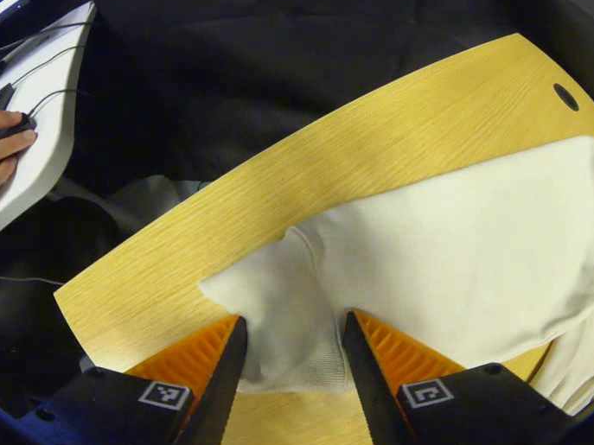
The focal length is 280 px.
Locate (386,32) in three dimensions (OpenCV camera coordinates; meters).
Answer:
(0.211, -0.508, 0.482)

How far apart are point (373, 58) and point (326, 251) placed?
0.659 m

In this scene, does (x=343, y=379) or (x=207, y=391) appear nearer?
(x=207, y=391)

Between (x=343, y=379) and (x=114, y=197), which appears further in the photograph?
(x=114, y=197)

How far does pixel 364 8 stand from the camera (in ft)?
1.360

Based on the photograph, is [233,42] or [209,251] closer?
[209,251]

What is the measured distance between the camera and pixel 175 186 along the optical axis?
0.949 metres

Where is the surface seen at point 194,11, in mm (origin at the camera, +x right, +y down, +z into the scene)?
(-219, -493, 382)

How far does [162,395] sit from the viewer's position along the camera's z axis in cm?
6.2

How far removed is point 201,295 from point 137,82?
708 millimetres

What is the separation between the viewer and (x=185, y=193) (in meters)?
0.968

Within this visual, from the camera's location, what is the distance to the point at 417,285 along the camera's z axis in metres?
0.147

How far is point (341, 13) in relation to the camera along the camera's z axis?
433 mm

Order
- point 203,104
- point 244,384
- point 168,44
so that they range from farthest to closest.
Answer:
point 203,104 > point 168,44 > point 244,384

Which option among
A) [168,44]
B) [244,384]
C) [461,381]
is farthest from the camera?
[168,44]

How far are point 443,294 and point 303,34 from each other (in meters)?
0.637

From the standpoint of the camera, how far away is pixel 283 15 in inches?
16.95

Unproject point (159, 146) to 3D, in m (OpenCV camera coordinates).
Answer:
(-0.439, -0.268, 0.771)

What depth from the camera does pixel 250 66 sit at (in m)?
0.564

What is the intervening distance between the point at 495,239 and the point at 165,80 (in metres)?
0.759

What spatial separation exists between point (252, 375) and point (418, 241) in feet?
0.425

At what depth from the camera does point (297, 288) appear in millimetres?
142

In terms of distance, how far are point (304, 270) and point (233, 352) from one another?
0.061m
